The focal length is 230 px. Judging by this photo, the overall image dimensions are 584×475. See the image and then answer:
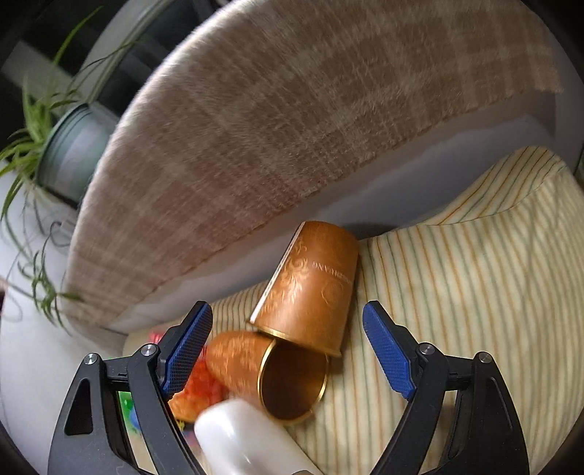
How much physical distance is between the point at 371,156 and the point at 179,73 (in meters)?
0.140

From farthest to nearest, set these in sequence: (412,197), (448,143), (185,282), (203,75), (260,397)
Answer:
(185,282), (412,197), (448,143), (260,397), (203,75)

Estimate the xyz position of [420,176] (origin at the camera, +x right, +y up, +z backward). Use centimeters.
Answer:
(11.7, 5.9, -16.8)

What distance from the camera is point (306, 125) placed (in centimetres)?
12.6

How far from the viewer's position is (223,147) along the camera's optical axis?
13.1 centimetres

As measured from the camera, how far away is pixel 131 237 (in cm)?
18.5

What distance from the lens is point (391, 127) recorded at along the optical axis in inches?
5.09

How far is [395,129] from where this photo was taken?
131 millimetres

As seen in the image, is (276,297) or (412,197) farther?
(412,197)

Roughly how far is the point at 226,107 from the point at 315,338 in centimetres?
14.2

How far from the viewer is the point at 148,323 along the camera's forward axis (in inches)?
15.34

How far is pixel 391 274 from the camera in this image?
158 mm

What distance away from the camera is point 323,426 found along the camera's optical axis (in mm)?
133

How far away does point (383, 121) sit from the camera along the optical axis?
0.411 ft

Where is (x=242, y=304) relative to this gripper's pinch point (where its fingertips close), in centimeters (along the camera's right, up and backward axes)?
(-5.2, -3.2, -11.1)

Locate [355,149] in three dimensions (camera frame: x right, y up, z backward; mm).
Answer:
(47, 66, -144)

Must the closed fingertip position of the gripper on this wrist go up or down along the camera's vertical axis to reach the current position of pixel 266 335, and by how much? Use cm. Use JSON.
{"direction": "down", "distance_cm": 1.9}

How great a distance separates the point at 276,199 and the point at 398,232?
101 millimetres

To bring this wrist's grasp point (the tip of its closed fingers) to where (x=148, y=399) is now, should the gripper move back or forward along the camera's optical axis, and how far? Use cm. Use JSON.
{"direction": "back", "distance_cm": 8.4}

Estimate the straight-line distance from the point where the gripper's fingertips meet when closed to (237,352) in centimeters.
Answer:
5.1

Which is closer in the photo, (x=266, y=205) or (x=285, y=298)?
(x=285, y=298)

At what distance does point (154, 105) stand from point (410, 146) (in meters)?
0.180

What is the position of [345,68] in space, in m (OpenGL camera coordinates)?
(0.032, 0.098, -0.095)

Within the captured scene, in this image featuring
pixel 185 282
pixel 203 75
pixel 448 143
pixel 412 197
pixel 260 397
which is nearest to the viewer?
pixel 203 75

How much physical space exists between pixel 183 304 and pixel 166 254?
0.149 m

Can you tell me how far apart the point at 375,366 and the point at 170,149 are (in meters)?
0.206
